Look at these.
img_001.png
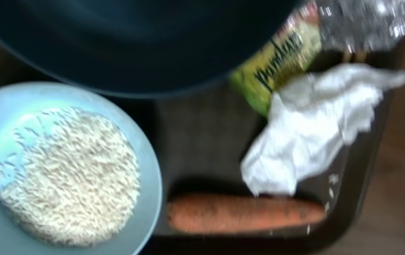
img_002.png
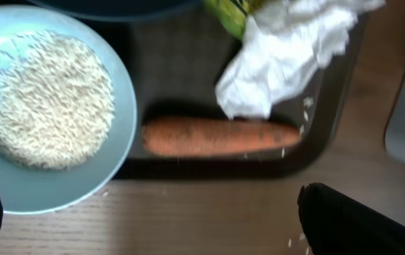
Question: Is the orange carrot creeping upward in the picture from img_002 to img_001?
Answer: No.

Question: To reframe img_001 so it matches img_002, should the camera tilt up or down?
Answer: Down.

